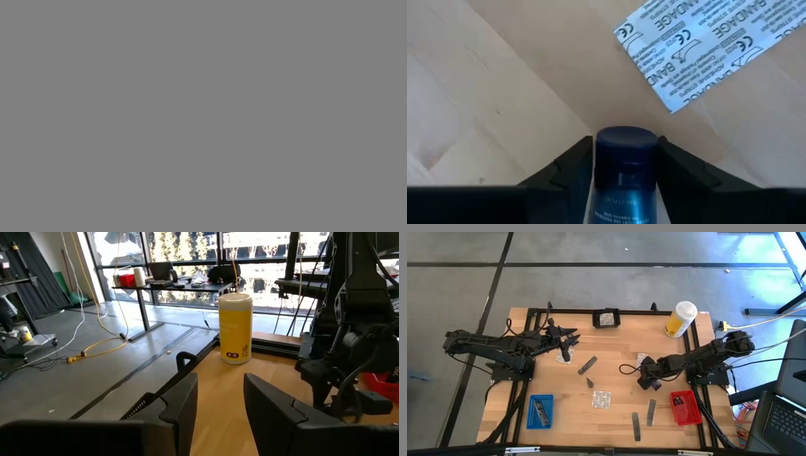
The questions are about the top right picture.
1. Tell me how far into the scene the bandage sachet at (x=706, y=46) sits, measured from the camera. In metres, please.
0.103 m
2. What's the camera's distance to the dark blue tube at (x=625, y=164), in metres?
0.085 m
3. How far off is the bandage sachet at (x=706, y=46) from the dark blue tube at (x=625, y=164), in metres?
0.073 m
